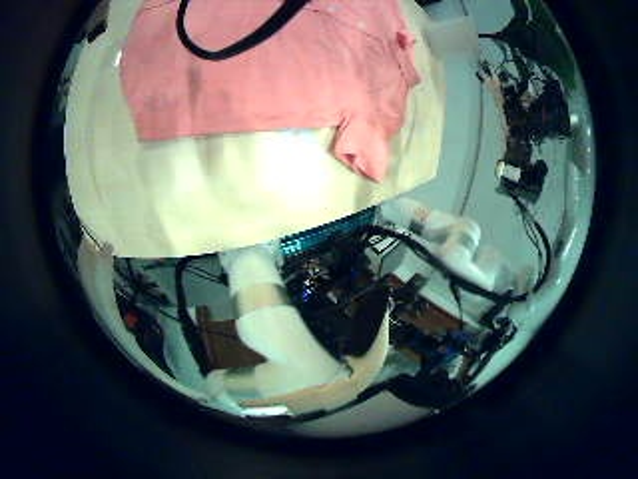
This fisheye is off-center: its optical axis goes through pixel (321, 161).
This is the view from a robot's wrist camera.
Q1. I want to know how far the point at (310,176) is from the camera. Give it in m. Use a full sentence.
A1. The z-distance from the camera to the point at (310,176) is 0.268 m.

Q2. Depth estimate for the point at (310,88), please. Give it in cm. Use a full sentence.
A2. The z-distance from the camera to the point at (310,88) is 22.9 cm.

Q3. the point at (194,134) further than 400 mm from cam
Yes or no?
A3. no

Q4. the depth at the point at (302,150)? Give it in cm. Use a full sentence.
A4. Looking through the camera, the point at (302,150) is about 24.9 cm away.

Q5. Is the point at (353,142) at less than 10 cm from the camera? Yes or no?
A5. no

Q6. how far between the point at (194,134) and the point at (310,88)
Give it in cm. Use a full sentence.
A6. distance from the point at (194,134) to the point at (310,88) is roughly 18.4 cm

